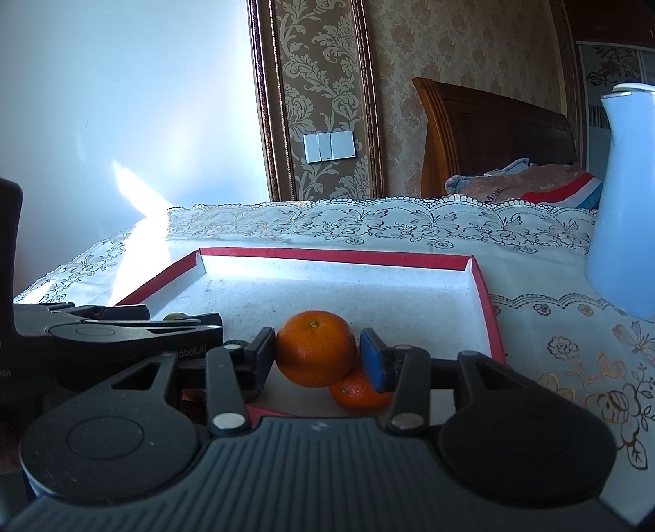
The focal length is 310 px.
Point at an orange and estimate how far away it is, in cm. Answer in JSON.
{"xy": [315, 344], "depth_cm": 12.6}
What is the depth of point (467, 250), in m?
0.349
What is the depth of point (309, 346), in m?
0.126
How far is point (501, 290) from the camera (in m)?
0.264
